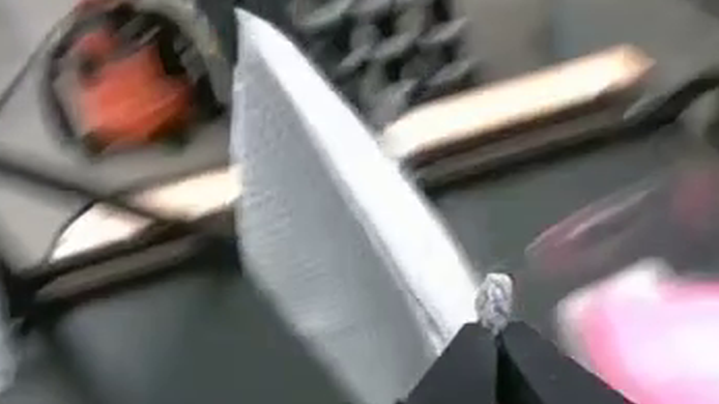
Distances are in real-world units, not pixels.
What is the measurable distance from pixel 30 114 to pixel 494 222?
3207 mm

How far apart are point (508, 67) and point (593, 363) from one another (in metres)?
2.215

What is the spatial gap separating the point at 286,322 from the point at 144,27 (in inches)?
91.98

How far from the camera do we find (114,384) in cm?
63.1

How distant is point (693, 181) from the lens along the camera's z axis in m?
0.621

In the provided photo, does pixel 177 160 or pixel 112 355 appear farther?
pixel 177 160

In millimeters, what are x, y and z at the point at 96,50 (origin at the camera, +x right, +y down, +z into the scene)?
(-963, -556, 2615)

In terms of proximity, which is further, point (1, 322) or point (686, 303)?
point (1, 322)

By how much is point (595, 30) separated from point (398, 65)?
0.895 metres

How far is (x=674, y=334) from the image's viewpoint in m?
0.444

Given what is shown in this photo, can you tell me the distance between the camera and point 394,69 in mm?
2309

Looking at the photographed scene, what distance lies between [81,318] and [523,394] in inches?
28.45

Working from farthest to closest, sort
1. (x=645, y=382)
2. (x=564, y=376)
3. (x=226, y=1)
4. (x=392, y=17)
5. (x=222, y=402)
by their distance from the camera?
1. (x=392, y=17)
2. (x=222, y=402)
3. (x=645, y=382)
4. (x=226, y=1)
5. (x=564, y=376)

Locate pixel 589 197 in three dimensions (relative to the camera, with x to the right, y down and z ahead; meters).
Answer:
(0.228, -0.004, 0.645)

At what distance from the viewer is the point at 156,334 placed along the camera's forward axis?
0.671m

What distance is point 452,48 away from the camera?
2.356 m

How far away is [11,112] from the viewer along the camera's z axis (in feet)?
11.339

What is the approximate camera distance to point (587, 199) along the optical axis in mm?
643

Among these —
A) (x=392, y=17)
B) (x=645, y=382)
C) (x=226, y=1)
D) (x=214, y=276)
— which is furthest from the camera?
(x=392, y=17)

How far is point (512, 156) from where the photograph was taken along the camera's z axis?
712mm

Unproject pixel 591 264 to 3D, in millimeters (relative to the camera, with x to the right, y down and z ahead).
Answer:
(206, 55, 575)

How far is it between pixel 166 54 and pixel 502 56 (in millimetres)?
1310
